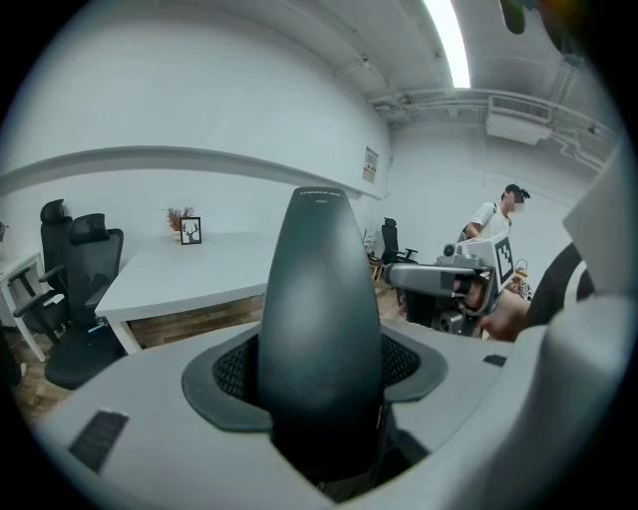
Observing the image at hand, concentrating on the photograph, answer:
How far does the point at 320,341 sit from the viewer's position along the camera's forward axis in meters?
0.07

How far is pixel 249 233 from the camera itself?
1360mm

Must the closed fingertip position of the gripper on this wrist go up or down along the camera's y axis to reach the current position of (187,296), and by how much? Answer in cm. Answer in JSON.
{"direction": "down", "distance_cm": 9.5}

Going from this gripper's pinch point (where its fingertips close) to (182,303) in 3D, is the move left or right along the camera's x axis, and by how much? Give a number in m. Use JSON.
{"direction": "left", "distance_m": 0.465}

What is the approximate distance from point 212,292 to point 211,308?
1.12m

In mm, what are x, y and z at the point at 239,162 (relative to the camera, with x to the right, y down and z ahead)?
(-701, -806, 1127)

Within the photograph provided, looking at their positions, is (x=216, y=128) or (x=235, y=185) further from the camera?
(x=235, y=185)

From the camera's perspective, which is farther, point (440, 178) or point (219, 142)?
point (440, 178)

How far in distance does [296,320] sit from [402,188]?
10.100ft

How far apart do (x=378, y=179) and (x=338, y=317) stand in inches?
113.69

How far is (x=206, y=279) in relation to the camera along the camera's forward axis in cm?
53.7

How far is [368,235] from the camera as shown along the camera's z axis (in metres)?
2.86

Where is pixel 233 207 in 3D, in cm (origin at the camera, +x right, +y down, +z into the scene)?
(-77.4, -41.7, 123.3)

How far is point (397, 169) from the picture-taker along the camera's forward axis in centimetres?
244.2

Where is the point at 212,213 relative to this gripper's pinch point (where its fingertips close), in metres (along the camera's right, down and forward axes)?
(-0.926, -0.398, 1.015)

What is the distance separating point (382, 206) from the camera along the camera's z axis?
281.1 cm

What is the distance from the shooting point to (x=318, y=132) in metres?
1.39

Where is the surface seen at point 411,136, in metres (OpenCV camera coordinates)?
(1.687, -2.129, 2.073)

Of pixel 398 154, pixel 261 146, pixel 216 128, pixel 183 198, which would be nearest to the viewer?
pixel 216 128

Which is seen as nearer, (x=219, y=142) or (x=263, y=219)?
(x=219, y=142)

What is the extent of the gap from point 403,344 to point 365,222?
9.245 ft

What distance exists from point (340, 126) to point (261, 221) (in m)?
1.54

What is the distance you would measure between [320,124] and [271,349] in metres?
1.98

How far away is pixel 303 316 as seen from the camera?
7.7 cm

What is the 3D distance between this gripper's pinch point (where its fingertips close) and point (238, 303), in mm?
1631

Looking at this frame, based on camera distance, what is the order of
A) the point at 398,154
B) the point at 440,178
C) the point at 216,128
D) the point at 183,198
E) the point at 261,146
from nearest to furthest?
1. the point at 216,128
2. the point at 183,198
3. the point at 261,146
4. the point at 440,178
5. the point at 398,154

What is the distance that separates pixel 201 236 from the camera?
105.8cm
